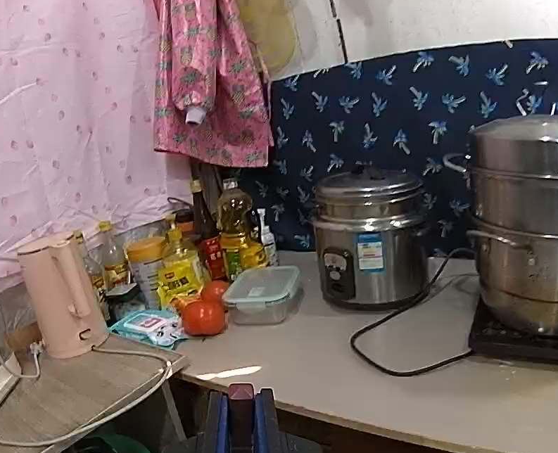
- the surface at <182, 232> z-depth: 103.0 centimeters
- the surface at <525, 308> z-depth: 59.5 centimeters
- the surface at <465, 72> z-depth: 87.7 centimeters
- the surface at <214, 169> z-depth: 123.5 centimeters
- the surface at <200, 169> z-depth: 122.2 centimeters
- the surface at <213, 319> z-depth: 87.6 centimeters
